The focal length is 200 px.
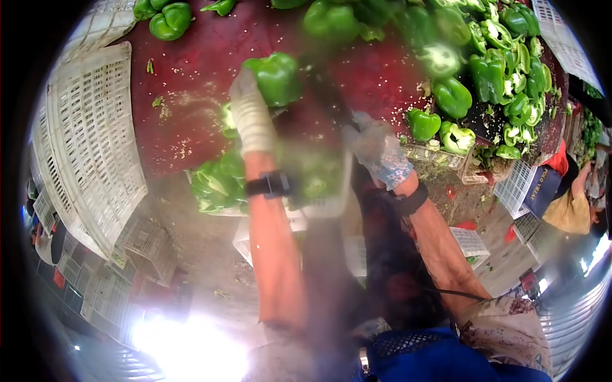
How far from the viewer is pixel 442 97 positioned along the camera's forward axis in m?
0.316

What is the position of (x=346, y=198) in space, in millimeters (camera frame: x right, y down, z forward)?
(66, 4, 569)

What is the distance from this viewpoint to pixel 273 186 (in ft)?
0.819

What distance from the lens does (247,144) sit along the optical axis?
0.233m

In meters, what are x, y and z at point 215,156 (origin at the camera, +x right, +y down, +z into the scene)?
(-0.260, -0.098, 0.413)

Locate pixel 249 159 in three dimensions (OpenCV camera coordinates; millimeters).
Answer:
(-94, -48, 234)

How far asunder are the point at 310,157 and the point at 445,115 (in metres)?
0.341

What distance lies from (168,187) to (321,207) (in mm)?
866

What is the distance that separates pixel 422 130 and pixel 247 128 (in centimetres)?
35.8

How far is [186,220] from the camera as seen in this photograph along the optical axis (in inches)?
38.32

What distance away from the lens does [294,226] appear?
28.19 inches

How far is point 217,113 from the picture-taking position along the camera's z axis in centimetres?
35.3

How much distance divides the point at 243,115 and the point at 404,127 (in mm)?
341

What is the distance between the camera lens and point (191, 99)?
1.034 feet

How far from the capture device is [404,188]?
25.9cm

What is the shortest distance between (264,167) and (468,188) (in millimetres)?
1200

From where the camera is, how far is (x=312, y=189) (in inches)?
23.10
